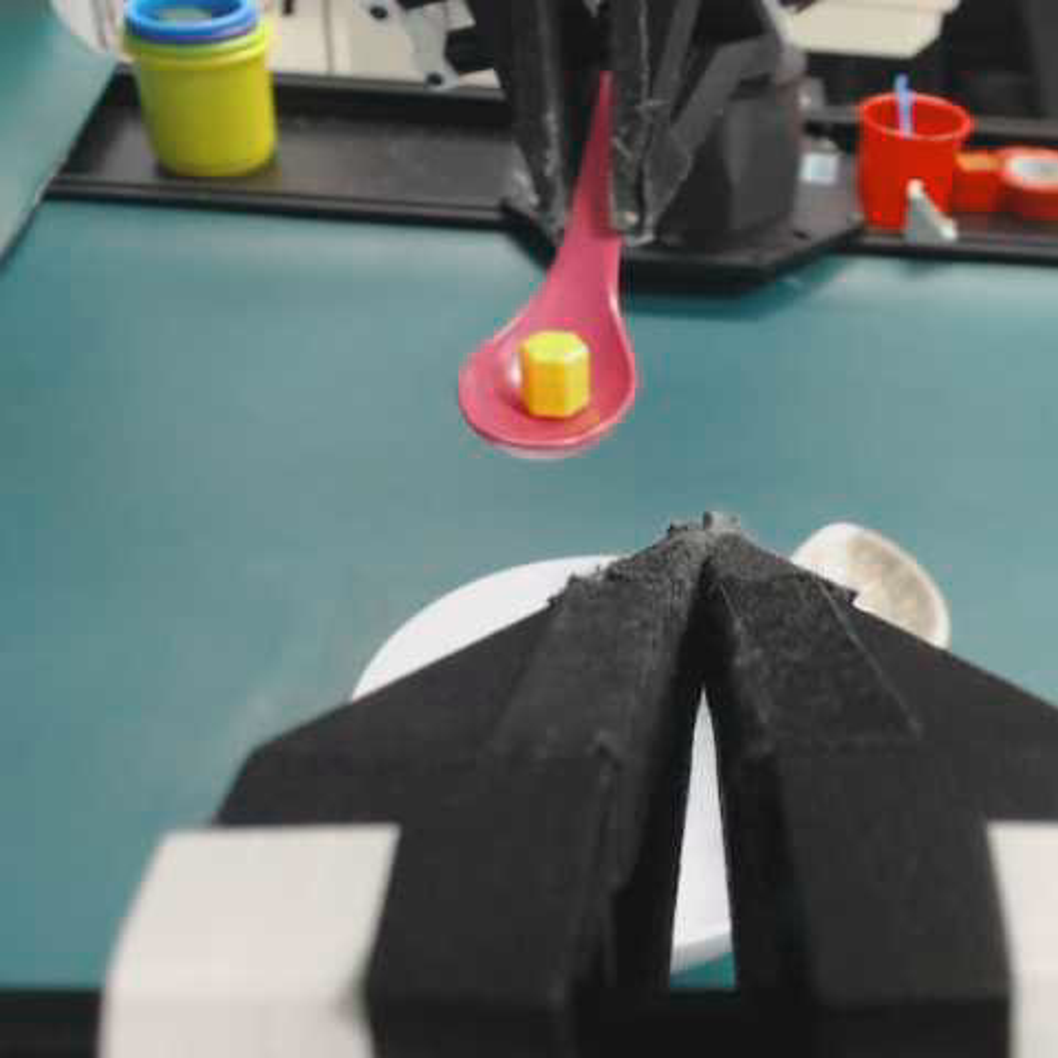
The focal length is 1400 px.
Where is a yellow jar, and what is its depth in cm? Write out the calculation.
Position in the image: (201, 91)
Endpoints: (143, 108), (272, 97)
Span in pixels = √((272 − 143)² + (108 − 97)²) = 129 px
True span ≈ 6.7 cm
Depth = focal length × true span / span in pixels = 1400 × 6.7 / 129 = 72.7 cm
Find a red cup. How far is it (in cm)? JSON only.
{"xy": [915, 155], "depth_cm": 79.2}
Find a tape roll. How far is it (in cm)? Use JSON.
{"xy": [1041, 184], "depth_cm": 81.2}
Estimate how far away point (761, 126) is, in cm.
70.1
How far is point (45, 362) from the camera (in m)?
0.610
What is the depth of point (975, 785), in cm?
6.2
